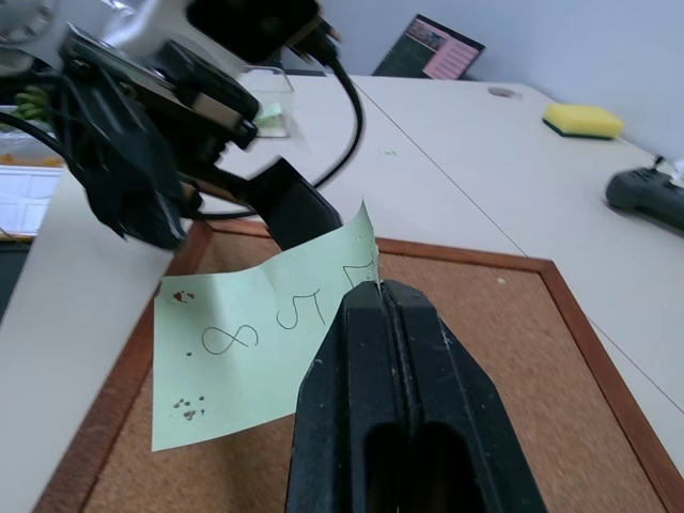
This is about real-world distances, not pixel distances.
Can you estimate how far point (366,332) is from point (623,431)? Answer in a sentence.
Taking depth into account, point (623,431) and point (366,332) are 9.2 in apart.

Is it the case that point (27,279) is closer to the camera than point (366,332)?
no

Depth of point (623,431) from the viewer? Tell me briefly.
The camera's distance to point (623,431) comes out to 8.9 in.

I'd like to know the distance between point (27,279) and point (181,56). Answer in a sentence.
Measured point to point, point (27,279) and point (181,56) are 8.4 in apart.

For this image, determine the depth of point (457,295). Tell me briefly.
Along the camera's viewing axis, point (457,295) is 11.5 in out.

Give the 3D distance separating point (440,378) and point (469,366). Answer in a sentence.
The real-world distance between point (440,378) and point (469,366) is approximately 0.3 in.

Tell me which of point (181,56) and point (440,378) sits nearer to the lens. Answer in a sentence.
In the depth comparison of point (181,56) and point (440,378), the closer one is point (440,378).

